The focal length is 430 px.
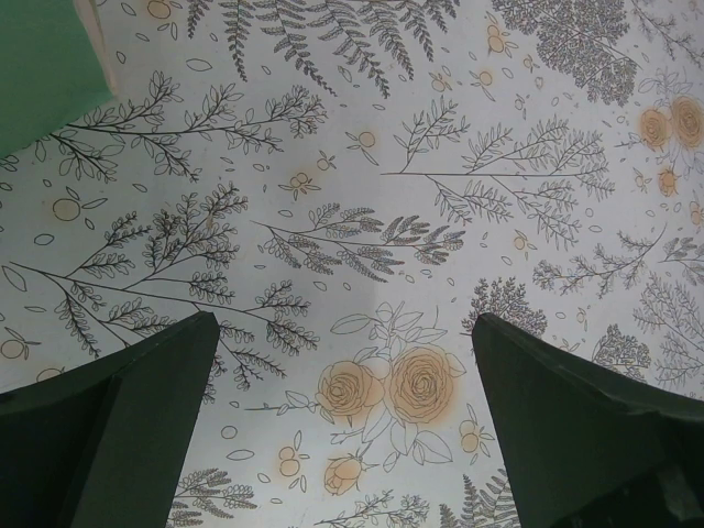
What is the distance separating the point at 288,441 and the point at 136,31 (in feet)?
0.615

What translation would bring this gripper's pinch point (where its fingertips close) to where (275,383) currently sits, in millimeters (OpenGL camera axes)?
(-31, -32, -41)

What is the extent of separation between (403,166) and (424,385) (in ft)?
0.370

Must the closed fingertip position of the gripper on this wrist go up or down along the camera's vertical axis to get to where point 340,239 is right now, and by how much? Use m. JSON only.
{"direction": "up", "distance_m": 0.033}

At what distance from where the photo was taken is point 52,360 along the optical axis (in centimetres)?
15.9

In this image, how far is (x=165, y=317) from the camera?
175mm

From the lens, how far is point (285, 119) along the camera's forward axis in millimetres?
199

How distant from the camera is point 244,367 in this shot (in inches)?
7.30

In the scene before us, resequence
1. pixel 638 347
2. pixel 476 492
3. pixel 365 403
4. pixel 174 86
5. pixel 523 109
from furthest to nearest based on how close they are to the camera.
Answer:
1. pixel 638 347
2. pixel 523 109
3. pixel 476 492
4. pixel 365 403
5. pixel 174 86

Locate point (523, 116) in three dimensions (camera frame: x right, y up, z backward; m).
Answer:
(0.101, 0.092, -0.254)

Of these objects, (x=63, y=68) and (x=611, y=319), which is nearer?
(x=63, y=68)

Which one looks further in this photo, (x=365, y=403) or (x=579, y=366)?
(x=365, y=403)

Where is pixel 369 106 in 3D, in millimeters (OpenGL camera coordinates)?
(7, 83, -216)

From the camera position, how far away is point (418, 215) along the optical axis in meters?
0.222

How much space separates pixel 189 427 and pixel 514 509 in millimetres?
195

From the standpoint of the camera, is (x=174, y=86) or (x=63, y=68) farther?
(x=174, y=86)

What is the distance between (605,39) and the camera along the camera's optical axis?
286 mm

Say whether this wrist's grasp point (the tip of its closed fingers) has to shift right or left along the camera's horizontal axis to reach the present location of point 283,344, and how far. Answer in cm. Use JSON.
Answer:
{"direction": "left", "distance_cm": 2.8}

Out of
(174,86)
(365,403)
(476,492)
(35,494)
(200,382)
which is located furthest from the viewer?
(476,492)

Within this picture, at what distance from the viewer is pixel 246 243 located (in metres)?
0.189

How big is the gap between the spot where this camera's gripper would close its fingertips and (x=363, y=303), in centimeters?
5.9

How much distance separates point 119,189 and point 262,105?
0.072 metres

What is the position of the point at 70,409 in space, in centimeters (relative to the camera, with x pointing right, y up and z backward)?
(-4.9, -2.4, -7.3)

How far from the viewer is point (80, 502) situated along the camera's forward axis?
0.250ft

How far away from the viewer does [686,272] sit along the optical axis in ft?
0.995

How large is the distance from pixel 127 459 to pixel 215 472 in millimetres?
97

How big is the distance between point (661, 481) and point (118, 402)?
0.097 meters
